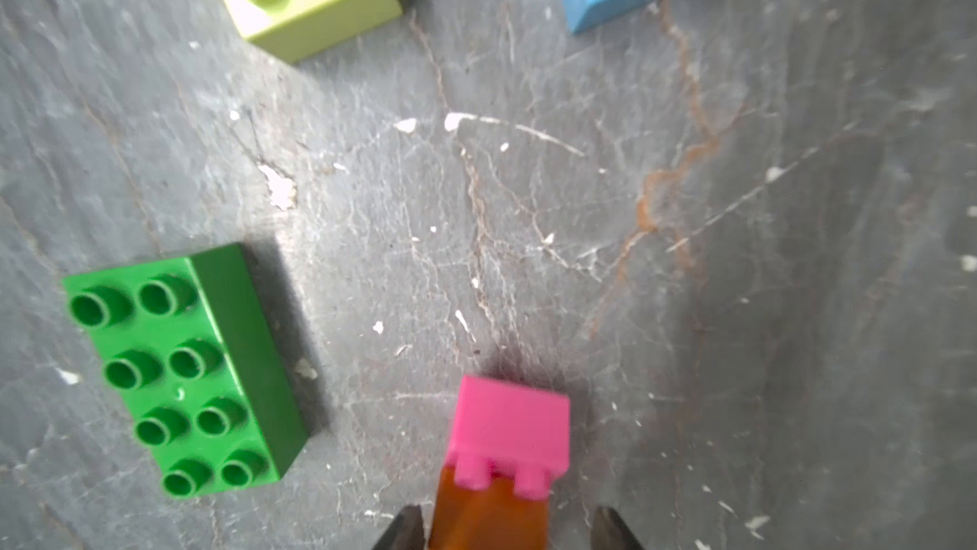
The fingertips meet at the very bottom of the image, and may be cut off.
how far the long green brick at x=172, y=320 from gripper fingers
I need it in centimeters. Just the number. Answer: 9.9
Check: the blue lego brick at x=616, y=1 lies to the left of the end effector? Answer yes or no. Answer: no
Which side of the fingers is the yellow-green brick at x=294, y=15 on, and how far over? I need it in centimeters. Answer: 4.5 left
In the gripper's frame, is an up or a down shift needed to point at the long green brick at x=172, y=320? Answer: up
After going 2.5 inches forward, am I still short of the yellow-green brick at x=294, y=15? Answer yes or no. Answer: no
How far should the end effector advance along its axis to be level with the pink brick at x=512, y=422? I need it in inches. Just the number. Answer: 0.6
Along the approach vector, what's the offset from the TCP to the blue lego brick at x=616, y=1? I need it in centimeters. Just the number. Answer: 4.1
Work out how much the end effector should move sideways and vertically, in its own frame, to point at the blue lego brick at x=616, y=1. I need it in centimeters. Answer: 2.2 right and 10.8 up
